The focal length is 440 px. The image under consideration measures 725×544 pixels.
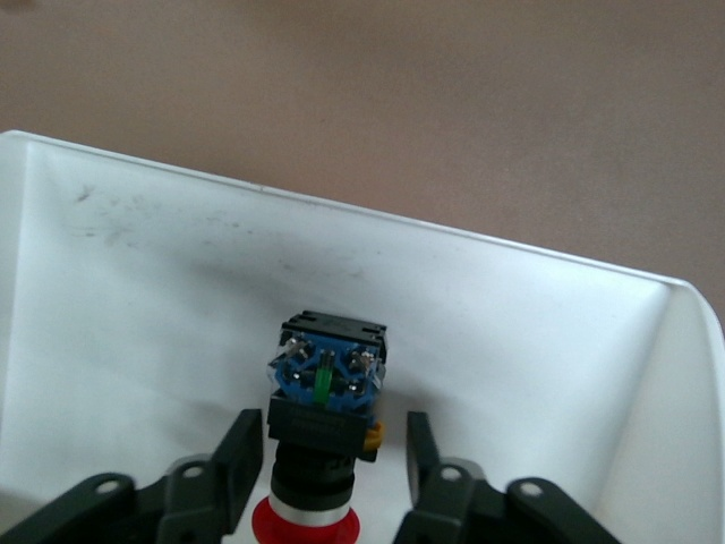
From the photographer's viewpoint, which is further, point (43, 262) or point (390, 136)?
point (390, 136)

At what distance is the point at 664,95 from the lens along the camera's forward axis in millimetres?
266

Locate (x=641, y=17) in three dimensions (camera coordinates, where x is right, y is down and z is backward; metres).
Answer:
(0.166, -0.154, -0.261)

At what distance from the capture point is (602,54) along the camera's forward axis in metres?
0.267

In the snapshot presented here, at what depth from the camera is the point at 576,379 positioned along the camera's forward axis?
18.0 centimetres

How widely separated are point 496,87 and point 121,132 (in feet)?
0.851

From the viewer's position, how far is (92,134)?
31.2cm

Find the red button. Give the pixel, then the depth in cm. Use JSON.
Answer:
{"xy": [323, 425], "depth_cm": 13.7}

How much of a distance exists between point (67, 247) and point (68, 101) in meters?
0.171

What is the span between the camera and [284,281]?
19.1 centimetres

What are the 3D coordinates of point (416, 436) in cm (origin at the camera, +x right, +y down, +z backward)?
(1.6, 5.0, -13.5)

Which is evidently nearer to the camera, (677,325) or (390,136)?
(677,325)

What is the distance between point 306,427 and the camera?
13.7 cm

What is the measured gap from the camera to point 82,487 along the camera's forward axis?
0.348ft

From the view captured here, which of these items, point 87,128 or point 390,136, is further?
point 87,128

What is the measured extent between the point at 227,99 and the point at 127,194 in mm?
131

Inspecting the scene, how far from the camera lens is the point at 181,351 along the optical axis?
0.662 ft

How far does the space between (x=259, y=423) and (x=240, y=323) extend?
58mm
